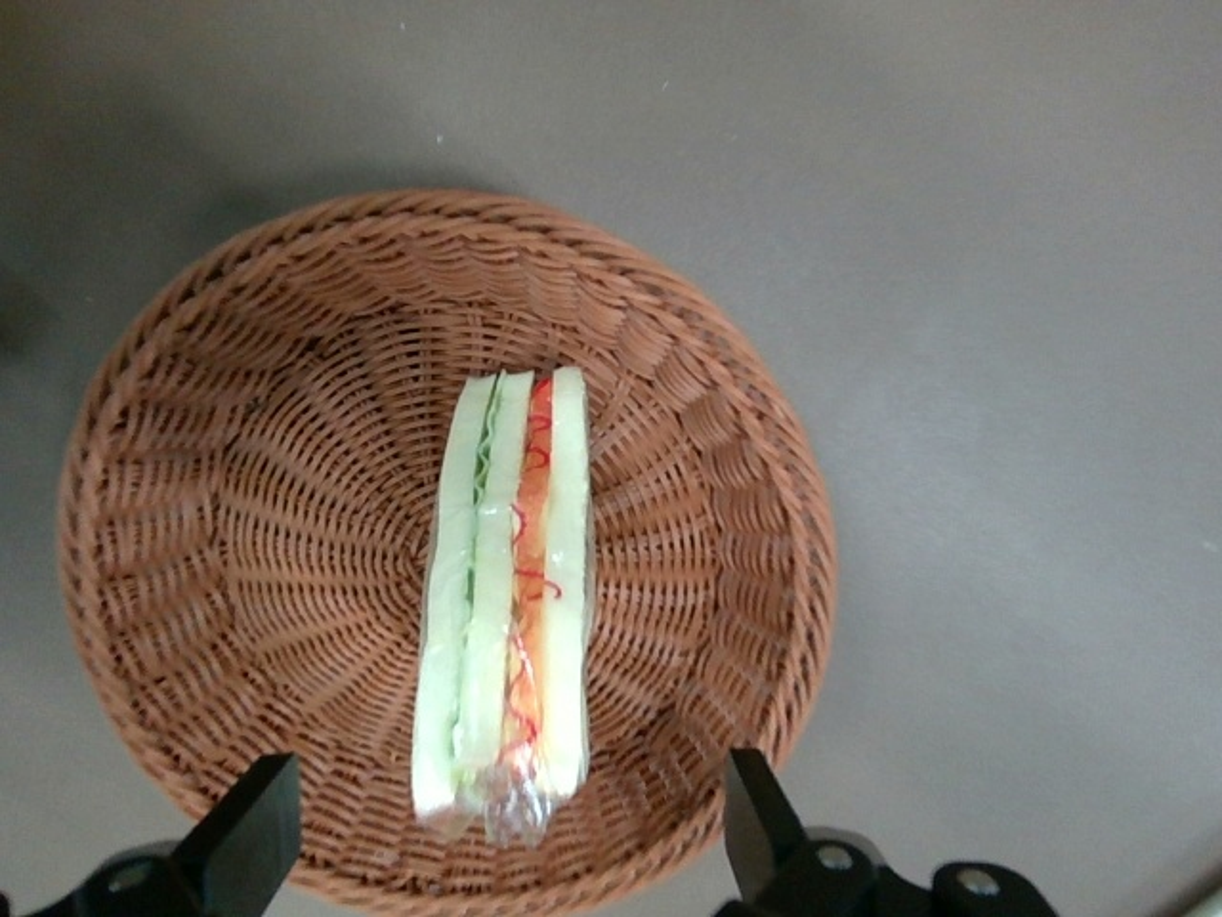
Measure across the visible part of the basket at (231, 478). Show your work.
Real size ≈ 28.0 cm
Edge pixels: (58, 553), (835, 553)
Size in pixels = 835 − 58 = 777 px
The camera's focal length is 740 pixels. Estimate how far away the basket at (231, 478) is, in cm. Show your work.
Distance = focal length × real size ÷ size in pixels = 740 × 28.0 ÷ 777 = 26.7 cm
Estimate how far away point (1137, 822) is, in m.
0.349
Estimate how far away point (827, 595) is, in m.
0.273
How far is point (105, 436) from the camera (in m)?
0.256
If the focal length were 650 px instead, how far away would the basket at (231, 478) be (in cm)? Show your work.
Distance = focal length × real size ÷ size in pixels = 650 × 28.0 ÷ 777 = 23.4 cm
